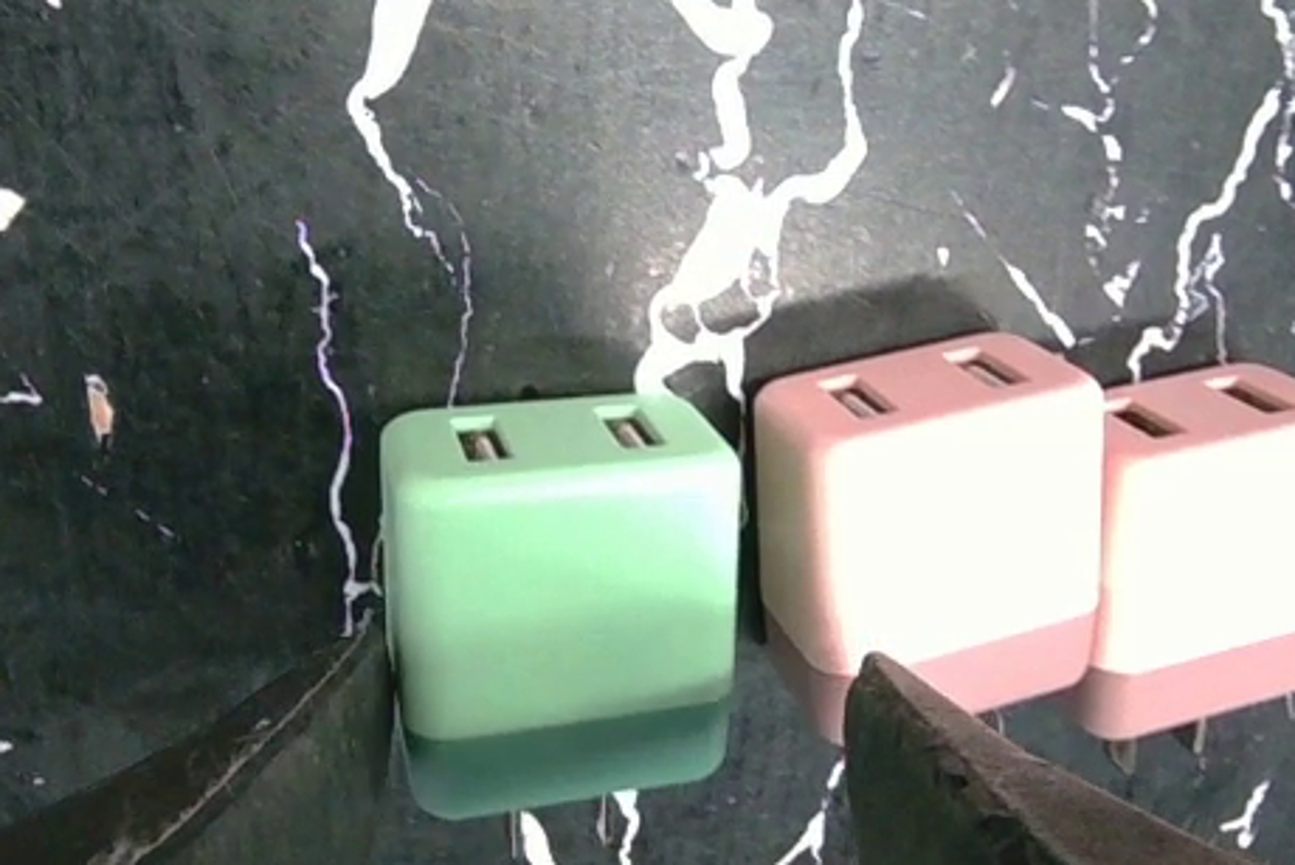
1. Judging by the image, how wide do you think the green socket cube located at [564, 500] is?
~4.1 centimeters
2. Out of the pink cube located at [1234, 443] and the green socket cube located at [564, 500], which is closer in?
The green socket cube
